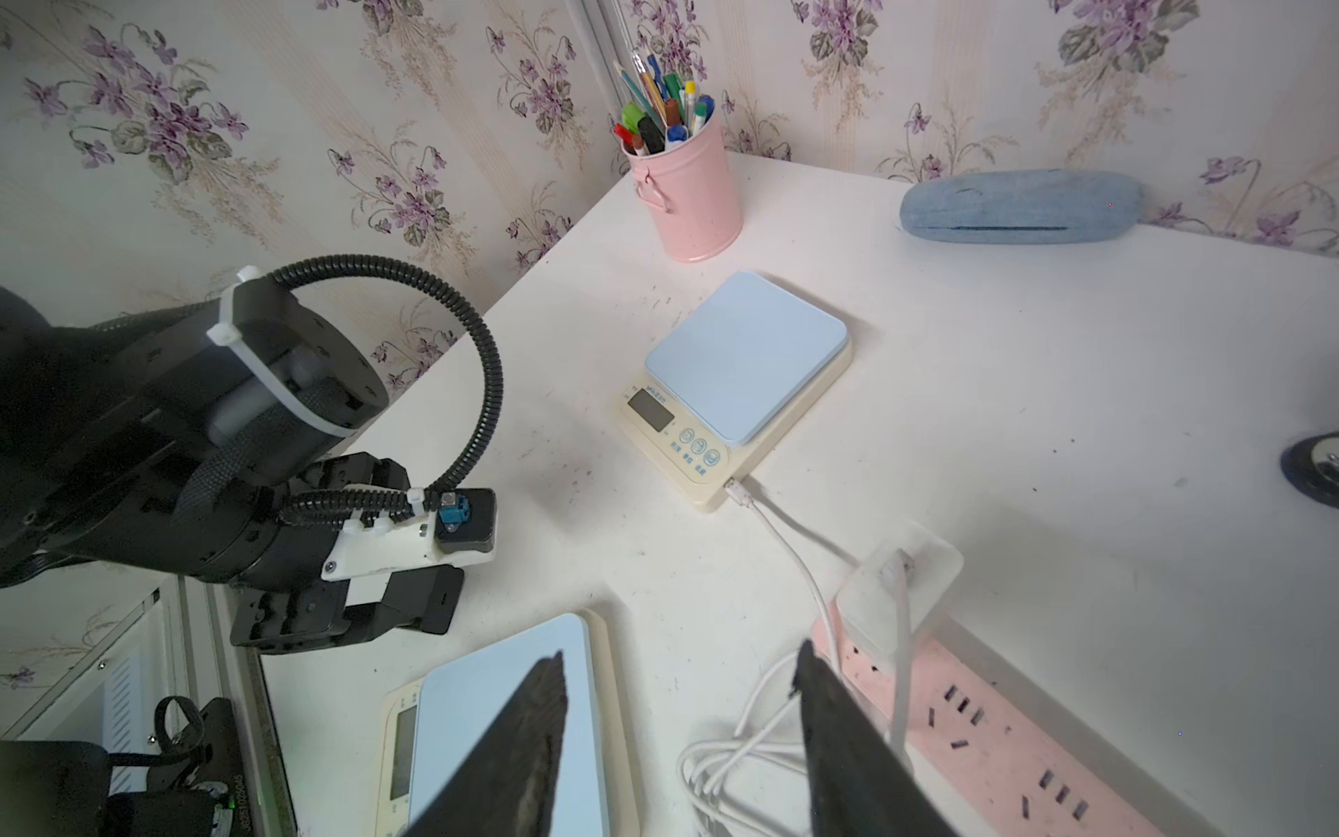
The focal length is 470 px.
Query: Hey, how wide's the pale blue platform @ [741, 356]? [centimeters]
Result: approx. 12.2 centimeters
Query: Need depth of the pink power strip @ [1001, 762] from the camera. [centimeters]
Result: approx. 20.8 centimeters
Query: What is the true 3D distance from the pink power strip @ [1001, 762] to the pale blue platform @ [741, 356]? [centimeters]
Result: approx. 26.5 centimeters
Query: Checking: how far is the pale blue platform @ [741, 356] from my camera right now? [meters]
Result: approx. 0.371 meters
